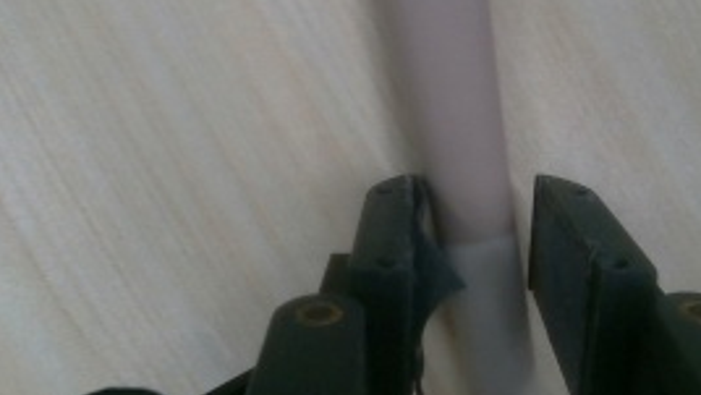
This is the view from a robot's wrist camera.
the handle at (445, 105) range from camera (centimetres)	9
point (605, 145) range from camera (centimetres)	11
point (411, 192) range from camera (centimetres)	9
point (527, 113) range from camera (centimetres)	12
point (425, 147) range from camera (centimetres)	9
point (343, 113) range from camera (centimetres)	12
d(point (527, 113), point (411, 192)) (centimetres)	4
